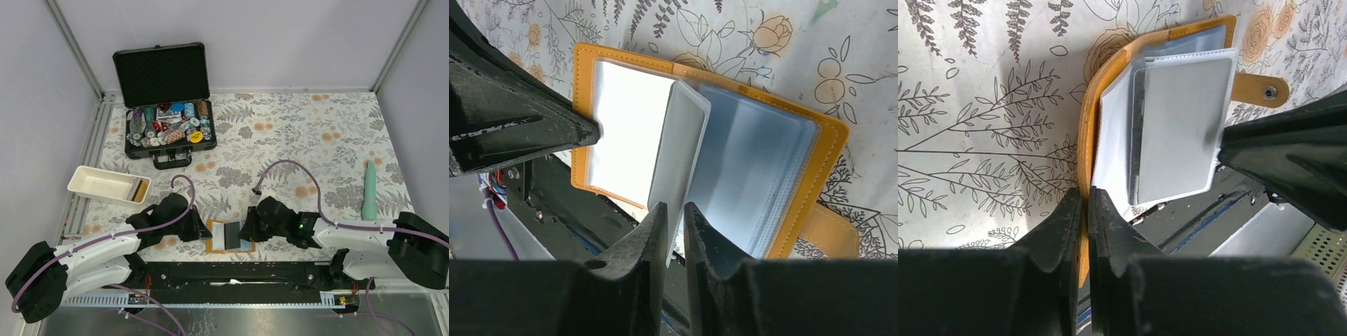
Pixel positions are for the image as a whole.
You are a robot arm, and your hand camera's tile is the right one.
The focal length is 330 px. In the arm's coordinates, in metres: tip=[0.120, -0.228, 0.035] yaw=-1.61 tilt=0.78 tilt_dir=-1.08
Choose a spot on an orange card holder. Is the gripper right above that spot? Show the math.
Orange card holder: at (1090, 120)
Spot straight below the gripper: (1052, 171)
Gap right in the picture ≈ 0.003 m
Gap up in the picture ≈ 0.035 m
Picture right, in the arm's axes = (cos(yaw), sin(yaw)) = (cos(-1.61), sin(-1.61)) = (-0.039, -0.999)
Picture up, in the arm's axes = (-sin(yaw), cos(yaw)) = (0.999, -0.039)
Move = gap right × picture right + gap up × picture up = 0.003 × (-0.039, -0.999) + 0.035 × (0.999, -0.039) = (0.035, -0.004) m
New position = tip + move = (0.120, -0.228) + (0.035, -0.004) = (0.155, -0.232) m
Length of the move = √(0.035² + (-0.004)²) = 0.035 m
Lined up (within 0.02 m)? 0.035 ≥ 0.02, so no
